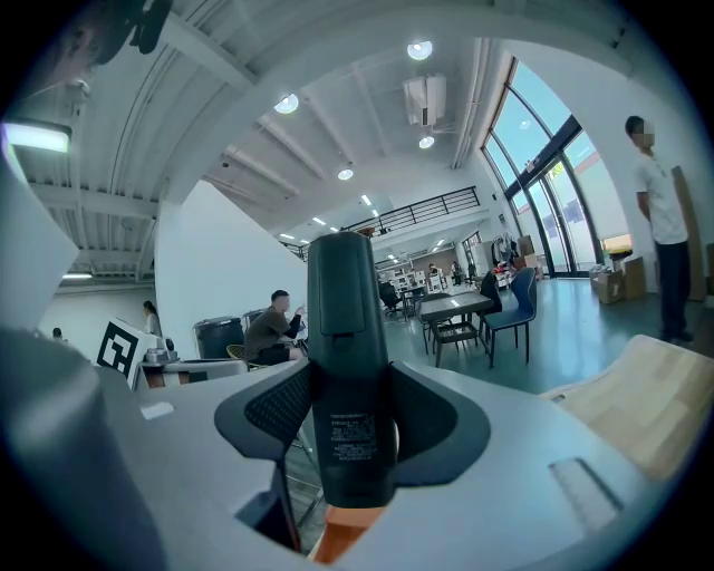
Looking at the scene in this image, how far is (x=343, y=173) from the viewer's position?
4.908 m

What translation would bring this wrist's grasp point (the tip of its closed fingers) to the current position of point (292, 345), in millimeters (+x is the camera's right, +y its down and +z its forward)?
(-652, 614, 1551)

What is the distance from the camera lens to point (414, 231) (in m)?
5.503

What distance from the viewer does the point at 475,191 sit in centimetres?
475.9

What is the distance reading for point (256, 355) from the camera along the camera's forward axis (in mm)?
1402

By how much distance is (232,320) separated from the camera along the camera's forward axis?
5.816 ft

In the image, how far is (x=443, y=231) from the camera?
5.473 metres

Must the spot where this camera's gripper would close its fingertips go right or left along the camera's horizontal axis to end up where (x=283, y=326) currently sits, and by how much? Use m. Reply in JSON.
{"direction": "left", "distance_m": 0.708}

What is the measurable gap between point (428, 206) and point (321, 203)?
14.010ft

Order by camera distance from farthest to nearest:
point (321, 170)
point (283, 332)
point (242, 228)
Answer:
point (321, 170)
point (242, 228)
point (283, 332)

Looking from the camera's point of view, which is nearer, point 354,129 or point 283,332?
point 283,332

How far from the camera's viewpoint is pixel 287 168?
17.852 feet

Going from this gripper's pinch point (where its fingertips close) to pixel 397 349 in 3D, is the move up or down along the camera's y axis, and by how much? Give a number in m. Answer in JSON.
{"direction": "down", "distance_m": 0.936}

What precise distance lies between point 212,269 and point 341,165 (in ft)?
20.049

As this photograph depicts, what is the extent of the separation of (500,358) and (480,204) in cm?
575.8

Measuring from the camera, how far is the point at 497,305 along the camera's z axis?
5.075ft

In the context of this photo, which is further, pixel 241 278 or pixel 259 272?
pixel 259 272

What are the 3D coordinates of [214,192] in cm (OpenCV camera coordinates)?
(-256.4, -163.1, 233.3)

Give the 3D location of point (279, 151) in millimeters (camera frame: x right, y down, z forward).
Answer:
(-2576, -4429, 4597)

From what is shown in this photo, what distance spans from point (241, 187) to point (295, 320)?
663.6 centimetres

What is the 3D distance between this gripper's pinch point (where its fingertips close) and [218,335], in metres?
2.238

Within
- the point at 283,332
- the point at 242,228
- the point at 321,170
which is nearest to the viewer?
the point at 283,332

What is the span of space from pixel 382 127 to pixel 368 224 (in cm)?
350.8

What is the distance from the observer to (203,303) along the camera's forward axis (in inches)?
67.94

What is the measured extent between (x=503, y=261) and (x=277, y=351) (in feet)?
18.540

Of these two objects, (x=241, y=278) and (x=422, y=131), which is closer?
(x=241, y=278)

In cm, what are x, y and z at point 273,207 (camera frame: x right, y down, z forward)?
(-382.4, -346.1, 711.0)
